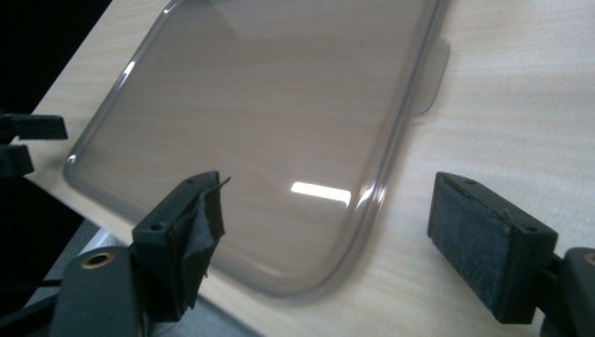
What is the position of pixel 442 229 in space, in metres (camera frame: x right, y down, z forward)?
(0.043, 0.018, 0.089)

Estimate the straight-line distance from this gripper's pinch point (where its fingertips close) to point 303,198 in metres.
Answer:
0.044

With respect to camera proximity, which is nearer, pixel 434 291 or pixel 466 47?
pixel 434 291

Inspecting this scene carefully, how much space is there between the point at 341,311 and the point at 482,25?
14.8 centimetres

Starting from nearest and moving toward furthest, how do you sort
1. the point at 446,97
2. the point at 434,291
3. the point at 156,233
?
the point at 156,233
the point at 434,291
the point at 446,97

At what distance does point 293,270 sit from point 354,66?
11.8 centimetres

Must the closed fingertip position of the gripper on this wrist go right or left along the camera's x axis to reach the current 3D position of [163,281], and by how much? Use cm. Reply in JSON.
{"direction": "left", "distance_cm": 3.7}

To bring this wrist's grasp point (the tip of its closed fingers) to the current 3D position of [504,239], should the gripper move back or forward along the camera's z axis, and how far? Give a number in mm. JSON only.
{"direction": "back", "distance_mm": 48}

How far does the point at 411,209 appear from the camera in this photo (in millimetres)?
127

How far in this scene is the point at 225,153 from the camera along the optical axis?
198mm

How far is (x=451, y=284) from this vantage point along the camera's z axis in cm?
11.0

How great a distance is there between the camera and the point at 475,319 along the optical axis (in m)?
0.102

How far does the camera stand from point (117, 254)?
6.4cm

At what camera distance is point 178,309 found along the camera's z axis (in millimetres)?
67

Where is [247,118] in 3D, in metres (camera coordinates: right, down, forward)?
(-0.033, -0.033, 0.203)

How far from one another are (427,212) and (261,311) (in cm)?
8.5

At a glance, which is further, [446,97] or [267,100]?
[267,100]

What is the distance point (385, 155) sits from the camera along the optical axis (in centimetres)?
14.3

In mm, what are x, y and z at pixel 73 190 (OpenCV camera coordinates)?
(-202, 20, 273)

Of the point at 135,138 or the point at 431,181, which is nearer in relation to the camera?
the point at 431,181

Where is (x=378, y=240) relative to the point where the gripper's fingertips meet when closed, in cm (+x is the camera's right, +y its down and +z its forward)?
(2.5, 2.4, 1.5)

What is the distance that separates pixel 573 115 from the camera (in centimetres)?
11.4

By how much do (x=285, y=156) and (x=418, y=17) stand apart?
0.107 meters

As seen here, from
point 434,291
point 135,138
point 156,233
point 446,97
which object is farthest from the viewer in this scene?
point 135,138

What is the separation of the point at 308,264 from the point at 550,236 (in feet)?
0.311

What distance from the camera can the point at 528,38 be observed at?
0.135m

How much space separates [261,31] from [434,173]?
0.177 meters
